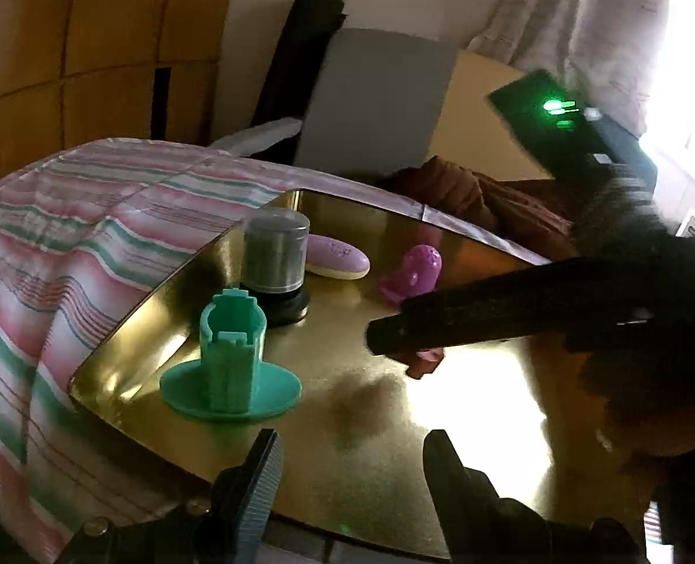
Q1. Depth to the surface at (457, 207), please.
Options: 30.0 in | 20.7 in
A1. 20.7 in

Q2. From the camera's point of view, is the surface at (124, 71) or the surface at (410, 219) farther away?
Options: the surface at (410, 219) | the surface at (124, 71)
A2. the surface at (124, 71)

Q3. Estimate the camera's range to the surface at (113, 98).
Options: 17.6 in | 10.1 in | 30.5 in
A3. 30.5 in

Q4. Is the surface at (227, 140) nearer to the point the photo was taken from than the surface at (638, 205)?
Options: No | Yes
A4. No

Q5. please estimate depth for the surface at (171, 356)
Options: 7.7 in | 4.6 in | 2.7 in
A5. 7.7 in

